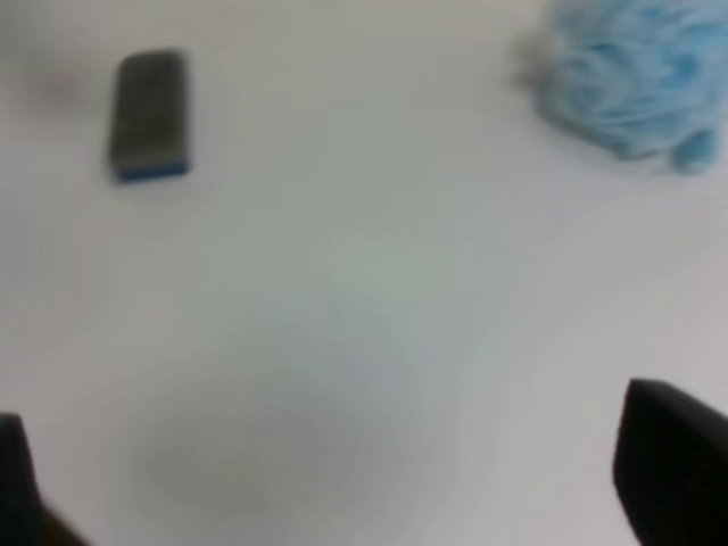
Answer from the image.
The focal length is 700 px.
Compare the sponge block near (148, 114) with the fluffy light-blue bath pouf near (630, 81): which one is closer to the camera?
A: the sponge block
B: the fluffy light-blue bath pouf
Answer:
B
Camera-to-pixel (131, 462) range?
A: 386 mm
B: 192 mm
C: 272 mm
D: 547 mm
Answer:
A
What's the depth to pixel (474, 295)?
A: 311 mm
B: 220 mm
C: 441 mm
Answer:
C
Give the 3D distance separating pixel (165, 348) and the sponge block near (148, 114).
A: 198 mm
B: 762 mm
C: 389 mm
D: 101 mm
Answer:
A
